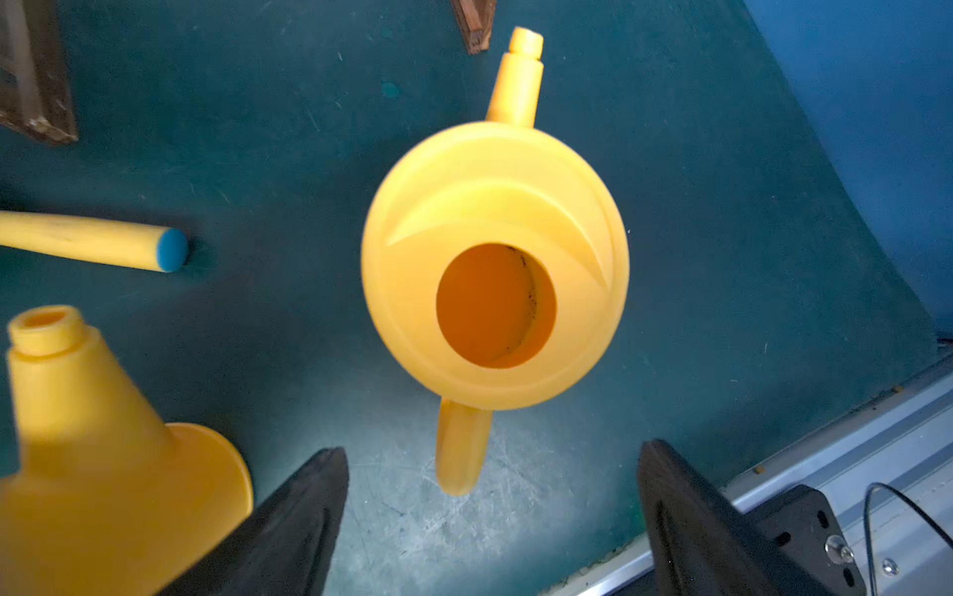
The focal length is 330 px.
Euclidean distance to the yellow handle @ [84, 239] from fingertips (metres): 0.259
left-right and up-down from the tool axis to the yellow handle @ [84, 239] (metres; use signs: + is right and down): (-0.229, -0.023)
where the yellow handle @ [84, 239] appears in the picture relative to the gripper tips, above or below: above
